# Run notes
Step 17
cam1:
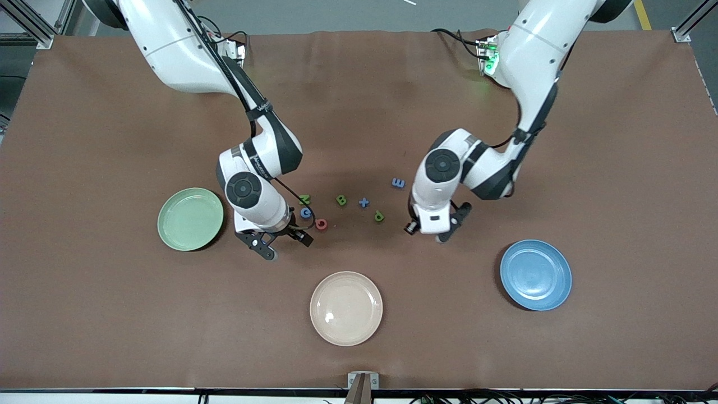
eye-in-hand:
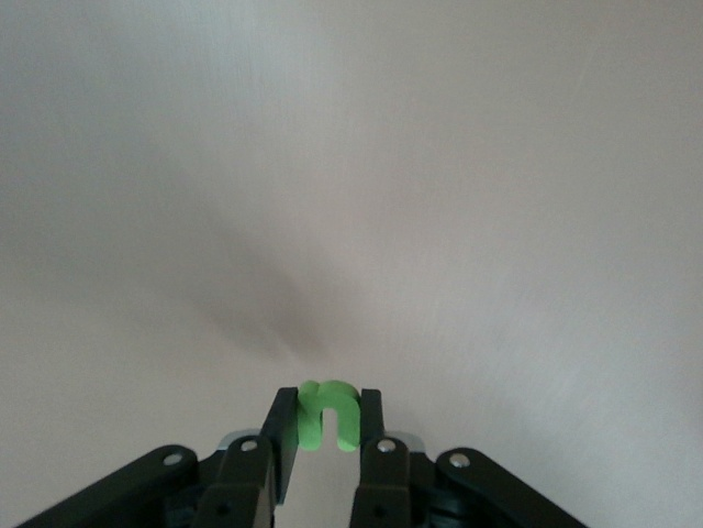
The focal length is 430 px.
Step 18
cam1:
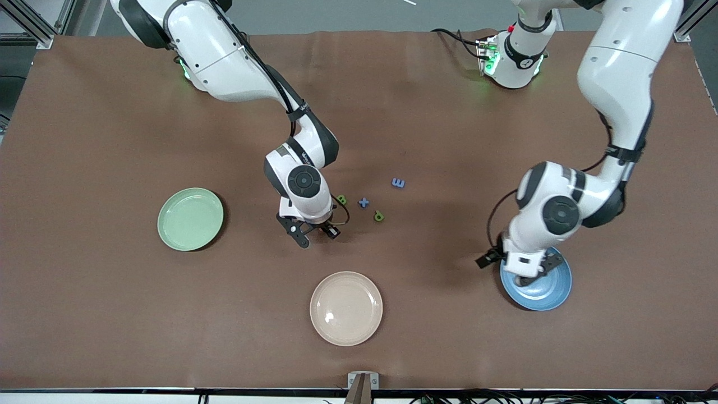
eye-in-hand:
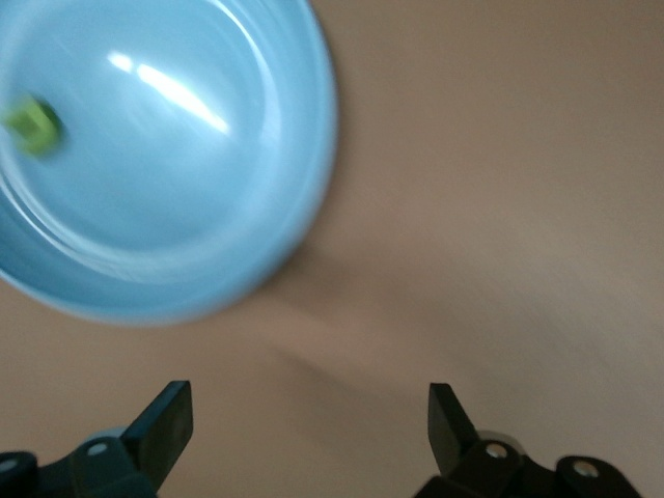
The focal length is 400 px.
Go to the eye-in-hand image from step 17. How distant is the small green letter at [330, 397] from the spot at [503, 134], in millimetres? As the crow flies, the spot at [503, 134] to the small green letter at [330, 397] is 141 millimetres.
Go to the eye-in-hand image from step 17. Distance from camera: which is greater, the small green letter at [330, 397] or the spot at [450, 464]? Measured from the camera, the farther of the small green letter at [330, 397] and the spot at [450, 464] is the small green letter at [330, 397].
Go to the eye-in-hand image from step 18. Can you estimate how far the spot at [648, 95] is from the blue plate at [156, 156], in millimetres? distance from the blue plate at [156, 156] to the spot at [648, 95] is roughly 252 millimetres
